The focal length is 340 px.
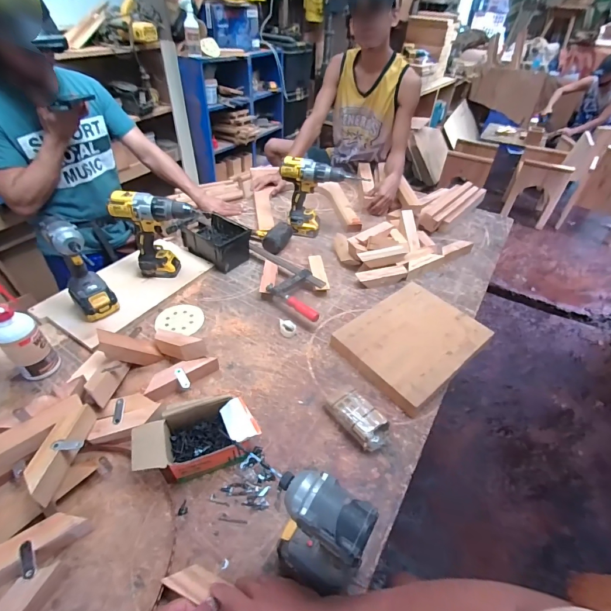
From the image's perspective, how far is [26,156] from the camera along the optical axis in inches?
38.96

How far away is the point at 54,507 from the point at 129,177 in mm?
1853

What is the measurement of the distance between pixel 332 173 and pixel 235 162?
1.485 meters

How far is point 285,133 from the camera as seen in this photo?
2621 millimetres

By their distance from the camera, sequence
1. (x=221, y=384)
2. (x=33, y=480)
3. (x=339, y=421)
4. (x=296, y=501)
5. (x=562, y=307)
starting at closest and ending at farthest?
(x=296, y=501)
(x=33, y=480)
(x=339, y=421)
(x=221, y=384)
(x=562, y=307)

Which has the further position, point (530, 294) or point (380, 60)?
point (530, 294)

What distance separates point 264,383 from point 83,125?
101.0cm

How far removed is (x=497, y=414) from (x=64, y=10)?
266.9 centimetres

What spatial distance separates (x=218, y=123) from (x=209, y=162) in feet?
0.746

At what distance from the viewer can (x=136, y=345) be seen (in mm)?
762

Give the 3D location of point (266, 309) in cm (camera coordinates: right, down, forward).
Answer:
(-11.0, 0.9, 95.8)

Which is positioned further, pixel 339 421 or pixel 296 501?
pixel 339 421

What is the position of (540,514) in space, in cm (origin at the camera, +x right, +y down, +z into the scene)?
(93.0, 82.7, 136.4)

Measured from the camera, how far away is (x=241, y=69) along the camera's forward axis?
80.70 inches

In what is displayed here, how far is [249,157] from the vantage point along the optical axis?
7.824 ft

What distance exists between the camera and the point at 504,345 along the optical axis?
2030 mm

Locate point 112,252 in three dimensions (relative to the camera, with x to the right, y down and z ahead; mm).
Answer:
(-697, -193, 1233)

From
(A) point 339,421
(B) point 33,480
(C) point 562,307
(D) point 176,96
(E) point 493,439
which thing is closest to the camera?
(B) point 33,480

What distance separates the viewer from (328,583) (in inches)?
17.99

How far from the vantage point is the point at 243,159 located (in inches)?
93.12

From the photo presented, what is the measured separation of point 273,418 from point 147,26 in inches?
72.58

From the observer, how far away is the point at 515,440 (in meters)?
1.588

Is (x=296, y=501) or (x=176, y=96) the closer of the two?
(x=296, y=501)
